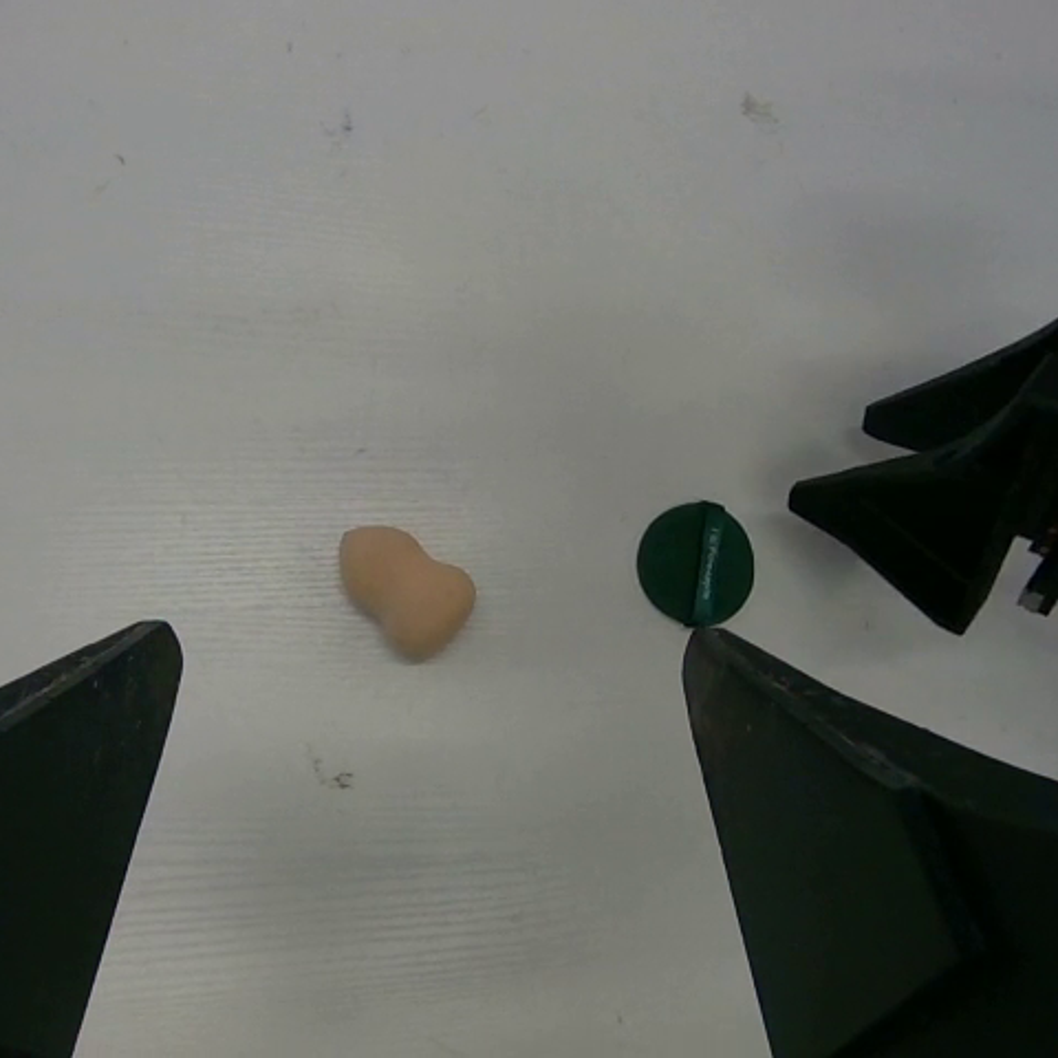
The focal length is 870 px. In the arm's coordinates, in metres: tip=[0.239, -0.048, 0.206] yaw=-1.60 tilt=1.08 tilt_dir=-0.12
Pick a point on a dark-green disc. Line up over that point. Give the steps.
Dark-green disc: pixel (695, 549)
Going straight down, the gripper lands at: (367, 676)
Gap right in the picture ≈ 0.132 m
Gap up in the picture ≈ 0.054 m
Picture right, in the arm's axes = (cos(yaw), sin(yaw)) = (cos(-1.60), sin(-1.60)) = (-0.029, -1.000)
Picture up, in the arm's axes = (-sin(yaw), cos(yaw)) = (1.000, -0.029)
Move = gap right · picture right + gap up · picture up = 0.132 · (-0.029, -1.000) + 0.054 · (1.000, -0.029) = (0.050, -0.134) m
Target = tip + move = (0.239, -0.048) + (0.050, -0.134) = (0.289, -0.182) m
Length of the move = √(0.050² + (-0.134)²) = 0.143 m
Lined up to begin with (within 0.02 m)? 0.143 ≥ 0.02, so no
